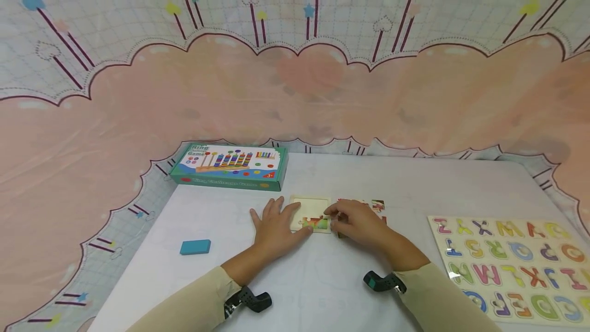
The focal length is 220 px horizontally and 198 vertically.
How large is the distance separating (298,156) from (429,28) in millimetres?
456

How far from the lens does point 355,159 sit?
69.1 cm

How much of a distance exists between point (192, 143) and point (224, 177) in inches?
7.87

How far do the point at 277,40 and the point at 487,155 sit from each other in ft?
2.218

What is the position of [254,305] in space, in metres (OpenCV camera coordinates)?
(-0.082, 0.269, 0.387)

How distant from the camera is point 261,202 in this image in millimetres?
618

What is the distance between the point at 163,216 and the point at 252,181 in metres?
0.245

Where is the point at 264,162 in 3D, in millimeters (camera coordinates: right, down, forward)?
(-104, -13, 627)

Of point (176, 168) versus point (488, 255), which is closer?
point (488, 255)

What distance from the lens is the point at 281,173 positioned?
0.623m

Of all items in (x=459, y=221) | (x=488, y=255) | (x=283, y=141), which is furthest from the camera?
(x=283, y=141)

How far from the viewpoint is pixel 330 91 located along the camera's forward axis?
513 mm

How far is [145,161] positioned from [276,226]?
393 mm

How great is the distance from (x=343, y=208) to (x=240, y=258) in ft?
0.771

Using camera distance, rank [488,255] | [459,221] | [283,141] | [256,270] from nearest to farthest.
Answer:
[256,270] → [488,255] → [459,221] → [283,141]

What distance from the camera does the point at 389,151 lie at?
2.231 ft

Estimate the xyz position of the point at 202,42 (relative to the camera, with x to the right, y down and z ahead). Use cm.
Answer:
(-19.9, -27.7, 44.5)

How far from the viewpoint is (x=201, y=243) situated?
502mm

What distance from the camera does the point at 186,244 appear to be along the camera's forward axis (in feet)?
1.643

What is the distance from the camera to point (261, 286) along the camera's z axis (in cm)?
45.0

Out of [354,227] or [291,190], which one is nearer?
[354,227]

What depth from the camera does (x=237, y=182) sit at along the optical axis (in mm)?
598
